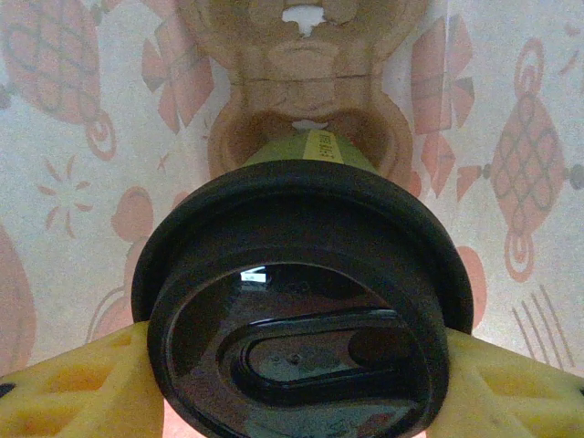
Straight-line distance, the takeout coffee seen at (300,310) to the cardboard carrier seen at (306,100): 123mm.
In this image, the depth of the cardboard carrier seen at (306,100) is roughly 172mm.
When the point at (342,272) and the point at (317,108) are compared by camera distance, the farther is the point at (317,108).
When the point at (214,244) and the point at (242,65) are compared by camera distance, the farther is the point at (242,65).
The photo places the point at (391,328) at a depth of 76mm.
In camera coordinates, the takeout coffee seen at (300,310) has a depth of 76mm.
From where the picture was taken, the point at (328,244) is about 68mm away.
